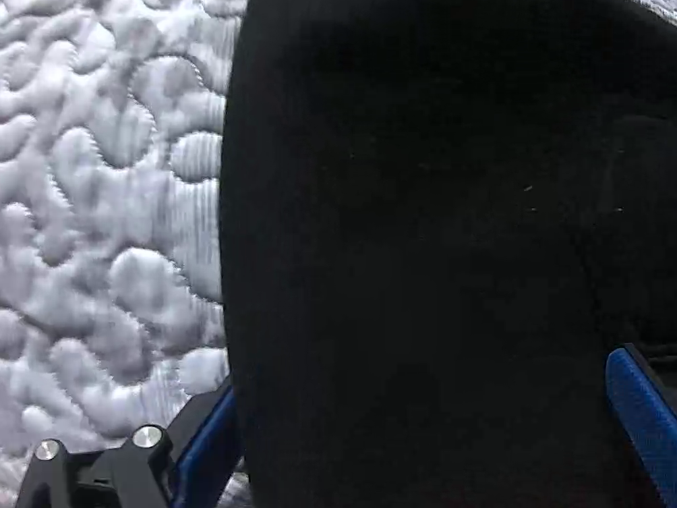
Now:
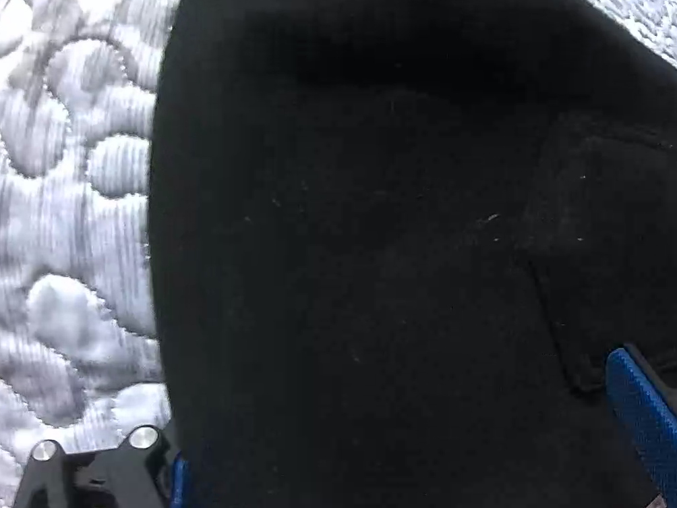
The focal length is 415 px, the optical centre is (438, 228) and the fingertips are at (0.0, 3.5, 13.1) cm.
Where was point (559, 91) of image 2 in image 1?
[604, 82]
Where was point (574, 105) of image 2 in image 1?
[620, 95]
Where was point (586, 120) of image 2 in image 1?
[633, 109]
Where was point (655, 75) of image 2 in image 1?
out of view
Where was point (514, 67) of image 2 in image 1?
[557, 61]
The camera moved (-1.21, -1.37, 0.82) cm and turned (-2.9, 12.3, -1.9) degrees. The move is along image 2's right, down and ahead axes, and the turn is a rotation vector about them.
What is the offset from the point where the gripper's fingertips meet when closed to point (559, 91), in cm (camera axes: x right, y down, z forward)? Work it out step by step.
Match in image 1: (604, 82)
Lens distortion: too large to triangulate
Depth by eye ≈ 12.6 cm
Right of the camera ≈ 3.9 cm
Down from the camera ≈ -4.5 cm
From the fingertips = (right, down, depth) - fingertips = (3.9, -4.5, 12.6) - (0.0, 3.5, 13.1) = (3.9, -8.0, -0.5) cm
Between the fingers? no
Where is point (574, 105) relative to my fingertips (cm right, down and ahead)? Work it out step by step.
Match in image 1: (620, 95)
Lens distortion: too large to triangulate
Depth by eye ≈ 13.1 cm
Right of the camera ≈ 4.6 cm
Down from the camera ≈ -4.2 cm
From the fingertips = (right, down, depth) - fingertips = (4.6, -4.2, 13.1) - (0.0, 3.5, 13.1) = (4.6, -7.7, 0.0) cm
Between the fingers? no
